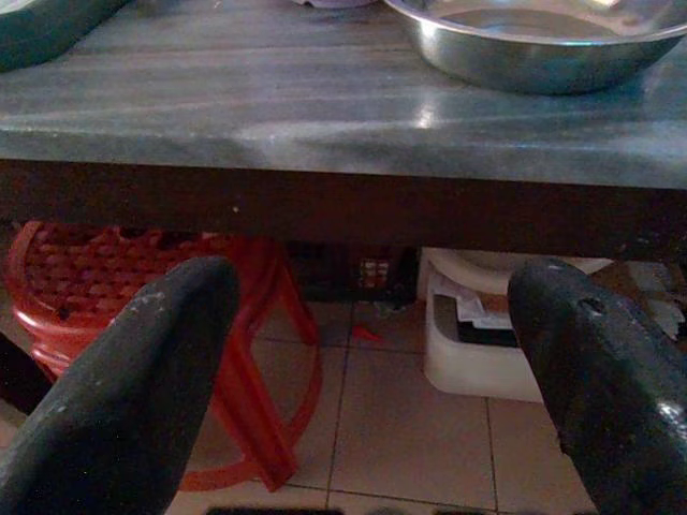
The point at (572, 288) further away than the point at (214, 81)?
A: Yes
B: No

B

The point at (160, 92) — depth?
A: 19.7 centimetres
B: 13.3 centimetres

A

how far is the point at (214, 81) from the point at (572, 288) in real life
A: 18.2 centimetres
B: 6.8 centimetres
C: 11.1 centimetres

A

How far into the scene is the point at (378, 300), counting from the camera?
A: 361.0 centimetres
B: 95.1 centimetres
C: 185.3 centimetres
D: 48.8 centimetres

B

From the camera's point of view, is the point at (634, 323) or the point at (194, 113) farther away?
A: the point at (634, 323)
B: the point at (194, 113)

B

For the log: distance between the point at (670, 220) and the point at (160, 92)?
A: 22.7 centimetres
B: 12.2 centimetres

A

